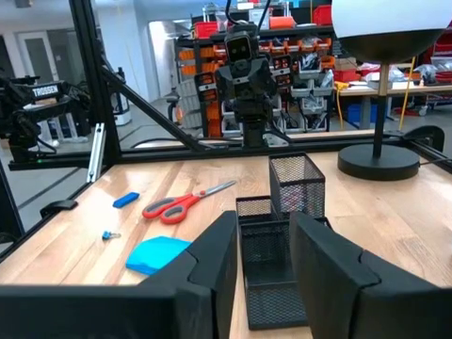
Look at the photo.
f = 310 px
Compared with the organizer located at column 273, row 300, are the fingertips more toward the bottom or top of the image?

top

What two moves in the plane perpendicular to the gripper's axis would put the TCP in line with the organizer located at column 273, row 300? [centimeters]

3.1 centimeters right; 17.4 centimeters down

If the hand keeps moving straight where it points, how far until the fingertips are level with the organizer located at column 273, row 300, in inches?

5.7 inches

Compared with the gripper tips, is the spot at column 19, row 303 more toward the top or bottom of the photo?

bottom

